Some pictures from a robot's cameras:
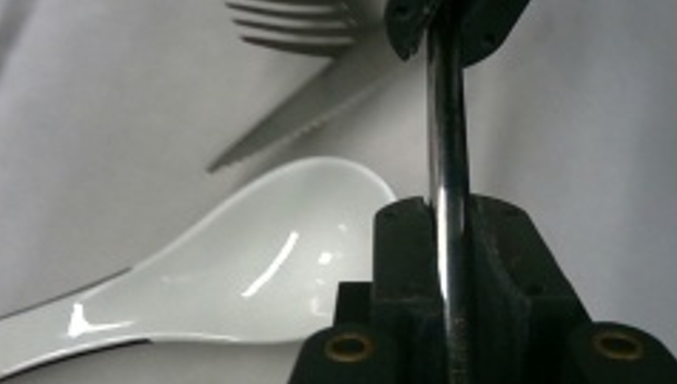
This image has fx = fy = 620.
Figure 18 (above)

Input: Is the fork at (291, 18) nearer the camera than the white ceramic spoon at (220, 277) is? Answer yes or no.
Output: No.
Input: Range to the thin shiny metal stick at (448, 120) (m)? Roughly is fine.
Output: 0.10 m.
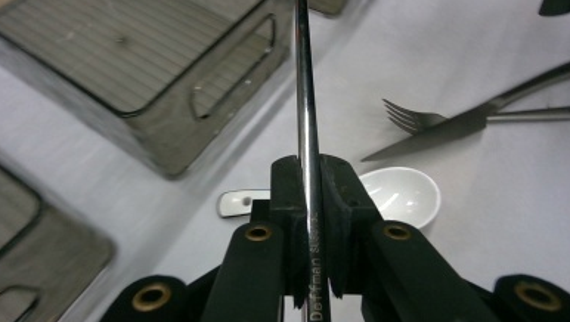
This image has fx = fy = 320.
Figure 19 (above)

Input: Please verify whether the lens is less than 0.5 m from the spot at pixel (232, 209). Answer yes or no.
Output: Yes.
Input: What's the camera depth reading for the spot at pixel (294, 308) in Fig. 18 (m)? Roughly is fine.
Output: 0.15 m.
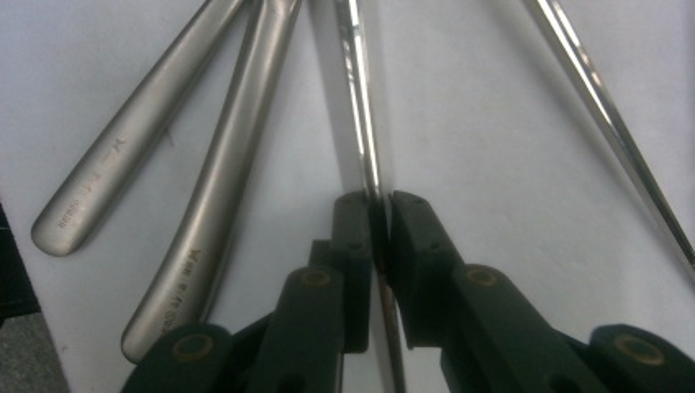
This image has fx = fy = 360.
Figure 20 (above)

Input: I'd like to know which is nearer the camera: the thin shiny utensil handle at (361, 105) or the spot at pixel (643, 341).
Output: The spot at pixel (643, 341).
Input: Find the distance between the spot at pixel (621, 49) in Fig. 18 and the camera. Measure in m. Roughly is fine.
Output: 0.18 m.
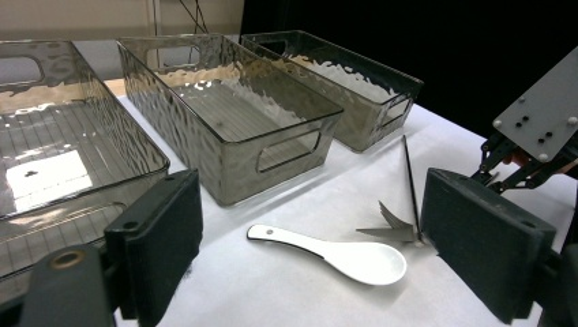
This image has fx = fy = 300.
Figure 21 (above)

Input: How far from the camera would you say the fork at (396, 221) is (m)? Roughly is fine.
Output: 0.30 m.
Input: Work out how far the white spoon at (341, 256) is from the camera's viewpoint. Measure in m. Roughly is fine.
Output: 0.25 m.
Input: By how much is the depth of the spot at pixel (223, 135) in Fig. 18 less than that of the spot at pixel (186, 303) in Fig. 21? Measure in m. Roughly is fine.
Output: 0.03 m.
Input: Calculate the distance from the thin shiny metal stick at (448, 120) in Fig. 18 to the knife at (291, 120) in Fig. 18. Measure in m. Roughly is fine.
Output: 0.07 m.
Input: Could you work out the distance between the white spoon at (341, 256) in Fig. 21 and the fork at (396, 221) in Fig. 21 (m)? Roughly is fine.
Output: 0.08 m.
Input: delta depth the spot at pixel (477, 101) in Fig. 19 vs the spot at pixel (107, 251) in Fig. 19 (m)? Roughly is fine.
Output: 0.07 m.
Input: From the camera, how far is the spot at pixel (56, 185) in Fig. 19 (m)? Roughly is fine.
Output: 0.21 m.
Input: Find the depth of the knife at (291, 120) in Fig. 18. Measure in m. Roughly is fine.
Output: 0.16 m.
